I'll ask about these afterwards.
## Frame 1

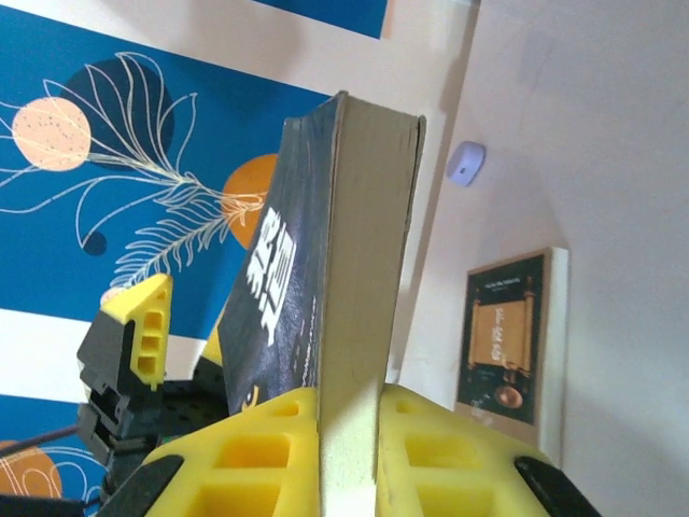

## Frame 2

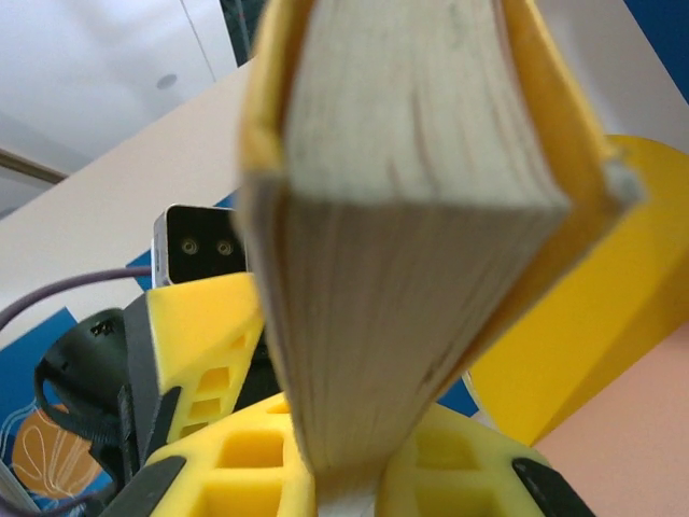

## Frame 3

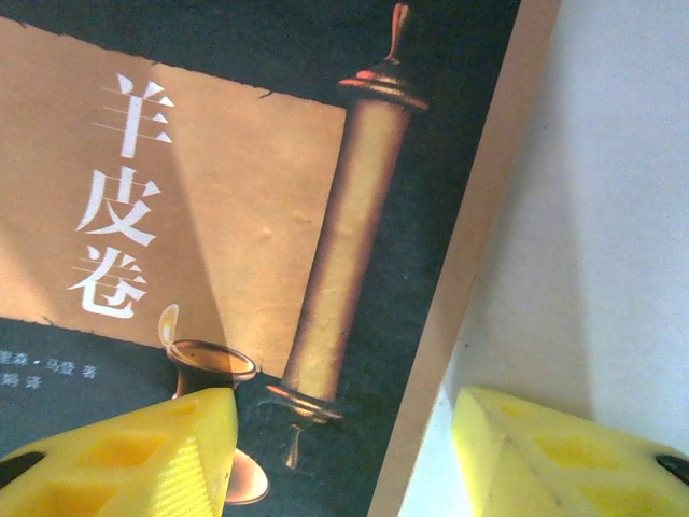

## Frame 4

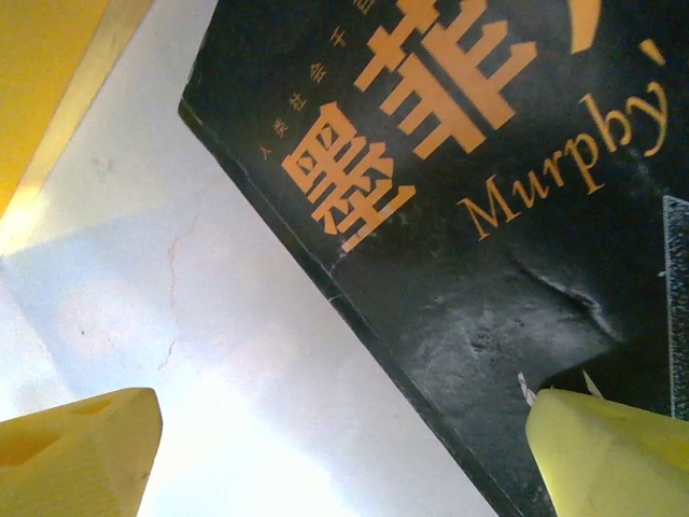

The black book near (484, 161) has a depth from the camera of 3.3 inches.
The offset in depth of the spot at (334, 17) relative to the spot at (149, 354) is -5.1 inches.
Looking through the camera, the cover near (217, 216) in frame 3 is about 3.4 inches away.
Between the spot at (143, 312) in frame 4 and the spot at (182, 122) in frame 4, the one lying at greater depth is the spot at (143, 312) in frame 4.
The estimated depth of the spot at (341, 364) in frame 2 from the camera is 2.1 inches.
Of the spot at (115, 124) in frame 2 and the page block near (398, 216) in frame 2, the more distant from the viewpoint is the spot at (115, 124) in frame 2.
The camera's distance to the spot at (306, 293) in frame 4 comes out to 5.3 inches.
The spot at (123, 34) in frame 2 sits 84.9 inches from the camera.
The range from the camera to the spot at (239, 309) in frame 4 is 6.2 inches.
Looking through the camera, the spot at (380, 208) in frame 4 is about 3.9 inches away.
